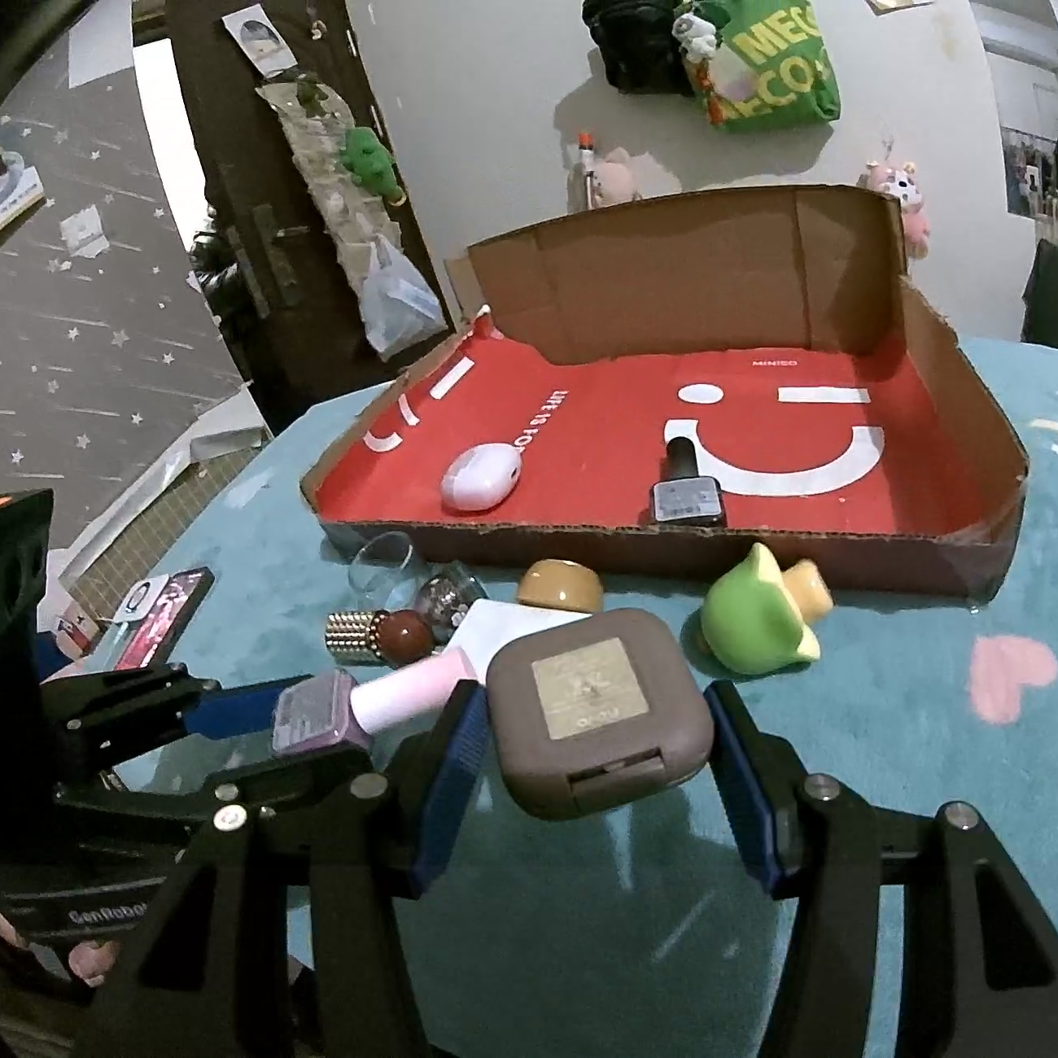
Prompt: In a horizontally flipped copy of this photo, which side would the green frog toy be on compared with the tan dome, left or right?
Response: left

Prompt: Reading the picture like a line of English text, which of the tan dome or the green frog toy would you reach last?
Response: the green frog toy

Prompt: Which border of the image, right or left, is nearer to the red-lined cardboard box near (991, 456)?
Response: right

